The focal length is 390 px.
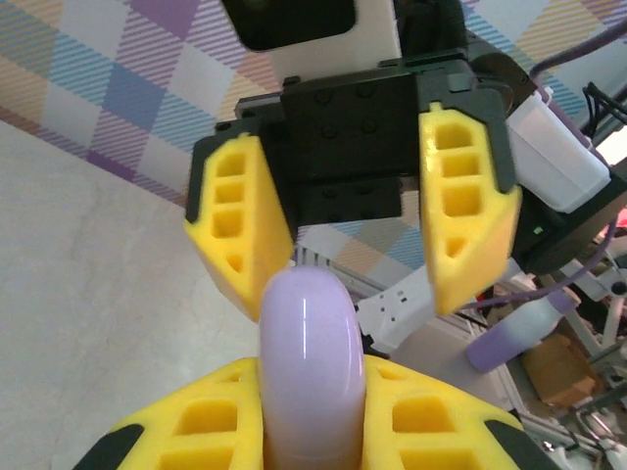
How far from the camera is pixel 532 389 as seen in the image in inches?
99.29

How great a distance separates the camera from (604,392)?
258.8 cm

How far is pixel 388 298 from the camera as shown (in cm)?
48.3

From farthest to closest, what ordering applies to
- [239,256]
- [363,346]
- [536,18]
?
[536,18] → [363,346] → [239,256]

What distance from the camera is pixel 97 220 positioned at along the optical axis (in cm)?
57.9

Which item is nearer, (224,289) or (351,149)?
(224,289)

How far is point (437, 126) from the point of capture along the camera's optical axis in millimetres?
123

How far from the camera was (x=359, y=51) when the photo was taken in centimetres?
15.0

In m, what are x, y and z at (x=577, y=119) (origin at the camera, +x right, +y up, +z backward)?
(0.462, 0.200, -0.652)

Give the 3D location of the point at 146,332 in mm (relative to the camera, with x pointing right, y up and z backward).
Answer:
(-208, -124, -493)

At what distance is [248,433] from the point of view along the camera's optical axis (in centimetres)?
6.1

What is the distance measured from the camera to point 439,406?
0.068 meters

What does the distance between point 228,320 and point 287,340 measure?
1.757 feet

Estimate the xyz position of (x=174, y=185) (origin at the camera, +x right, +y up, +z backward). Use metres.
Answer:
(-0.261, 0.100, -0.753)

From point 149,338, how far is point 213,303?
0.383 ft

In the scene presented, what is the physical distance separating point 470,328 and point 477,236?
976mm

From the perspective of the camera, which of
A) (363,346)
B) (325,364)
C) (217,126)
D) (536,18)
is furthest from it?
(536,18)

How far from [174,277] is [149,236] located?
0.284 feet

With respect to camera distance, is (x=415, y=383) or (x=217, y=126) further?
(x=217, y=126)

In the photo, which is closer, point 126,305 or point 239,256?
point 239,256

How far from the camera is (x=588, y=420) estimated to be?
7.657 feet

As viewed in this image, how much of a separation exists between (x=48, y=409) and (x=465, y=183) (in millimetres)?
446

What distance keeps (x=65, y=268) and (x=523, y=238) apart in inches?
21.77
